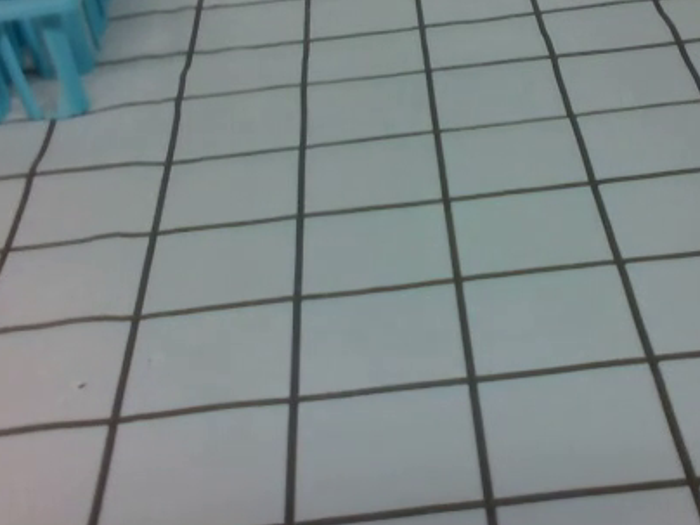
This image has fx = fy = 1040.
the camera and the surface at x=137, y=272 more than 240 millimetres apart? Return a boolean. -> True
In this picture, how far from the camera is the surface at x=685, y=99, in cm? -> It's 36.2 centimetres away.
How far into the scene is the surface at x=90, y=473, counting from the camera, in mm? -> That's 272 millimetres.
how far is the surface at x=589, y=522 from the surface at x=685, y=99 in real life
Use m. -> I get 0.179 metres.
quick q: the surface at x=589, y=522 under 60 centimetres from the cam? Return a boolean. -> True
